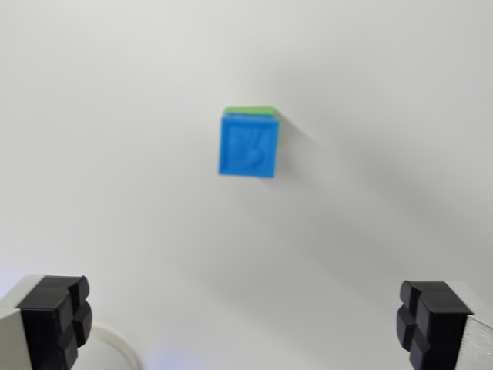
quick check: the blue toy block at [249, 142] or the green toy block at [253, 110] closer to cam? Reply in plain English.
I'd say the blue toy block.

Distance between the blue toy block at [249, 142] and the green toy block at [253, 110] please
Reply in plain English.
Around 3.0 inches, point to point.

